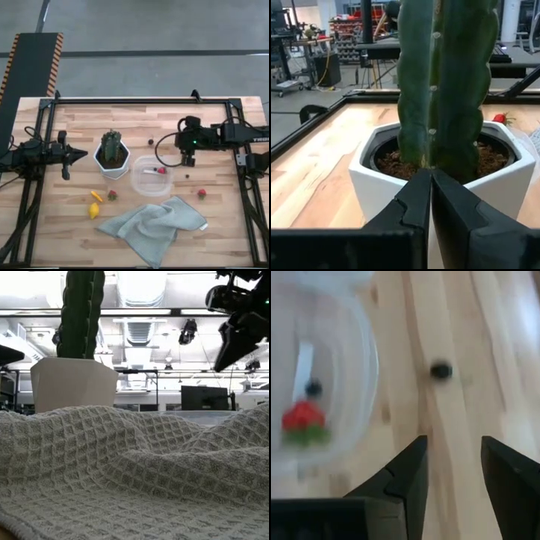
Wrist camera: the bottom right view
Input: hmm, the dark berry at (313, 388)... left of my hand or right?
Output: In the photo, the dark berry at (313, 388) is found to the left of the gripper.
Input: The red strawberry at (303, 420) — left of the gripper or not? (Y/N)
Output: Y
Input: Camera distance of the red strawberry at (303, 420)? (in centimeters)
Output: The red strawberry at (303, 420) lies at roughly 20.3 cm from the camera.
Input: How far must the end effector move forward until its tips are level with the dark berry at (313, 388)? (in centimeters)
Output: The dark berry at (313, 388) lies ahead of the gripper tips, along the gripper axis, by 13.0 cm.
